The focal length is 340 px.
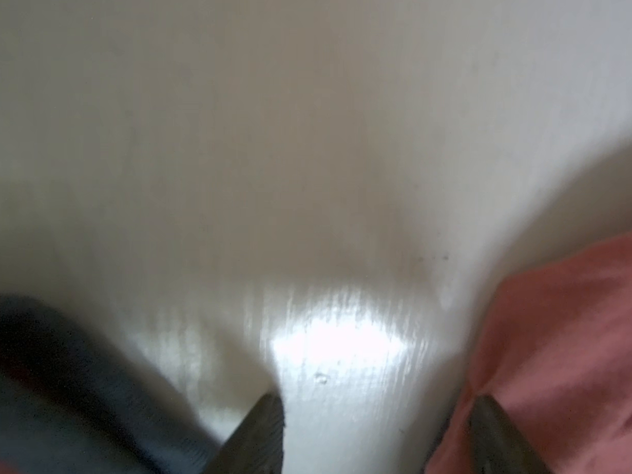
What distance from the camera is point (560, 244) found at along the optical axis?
9.2 centimetres

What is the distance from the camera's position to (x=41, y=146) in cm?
7.6

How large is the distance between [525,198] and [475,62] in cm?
3.7

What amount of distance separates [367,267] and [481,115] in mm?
46

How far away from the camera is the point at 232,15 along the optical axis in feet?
0.22

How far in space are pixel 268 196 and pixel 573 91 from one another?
0.08m

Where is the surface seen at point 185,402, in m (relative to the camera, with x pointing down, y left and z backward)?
(0.041, 0.033, -0.102)

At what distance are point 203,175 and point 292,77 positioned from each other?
0.090ft

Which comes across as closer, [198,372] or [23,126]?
[23,126]

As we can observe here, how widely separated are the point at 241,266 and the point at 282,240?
1.1cm

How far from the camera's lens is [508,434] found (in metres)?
0.07

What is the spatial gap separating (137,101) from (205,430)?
0.267ft

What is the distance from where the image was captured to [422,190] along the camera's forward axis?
3.28 inches

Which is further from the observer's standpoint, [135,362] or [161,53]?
[135,362]

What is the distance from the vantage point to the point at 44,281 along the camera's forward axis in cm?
8.6

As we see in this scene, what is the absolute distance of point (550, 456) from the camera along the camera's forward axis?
9.5cm

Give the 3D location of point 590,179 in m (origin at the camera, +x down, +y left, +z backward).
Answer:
(-0.015, -0.077, -0.084)

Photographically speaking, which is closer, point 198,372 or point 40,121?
point 40,121

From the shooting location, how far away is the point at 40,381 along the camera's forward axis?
0.09 m

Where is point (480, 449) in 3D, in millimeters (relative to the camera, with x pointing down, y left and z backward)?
(50, -42, -83)

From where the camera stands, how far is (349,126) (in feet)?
0.25
